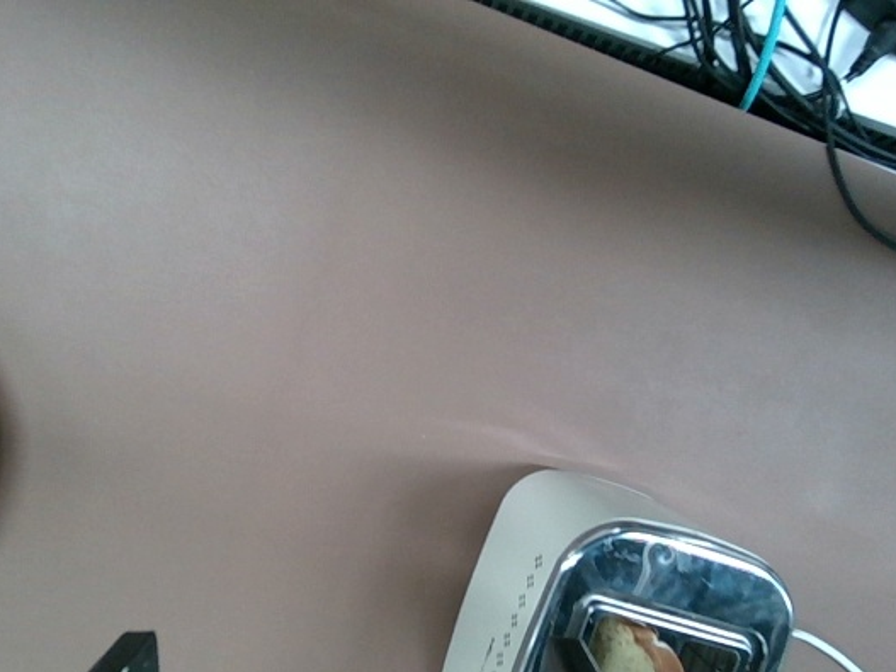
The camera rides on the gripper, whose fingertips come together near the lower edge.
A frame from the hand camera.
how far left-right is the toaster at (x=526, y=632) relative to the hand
Right 85 millimeters
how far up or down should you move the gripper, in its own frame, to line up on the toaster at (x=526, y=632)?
Down 93 millimeters
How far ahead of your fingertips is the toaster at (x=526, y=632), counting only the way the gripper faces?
~207 millimeters
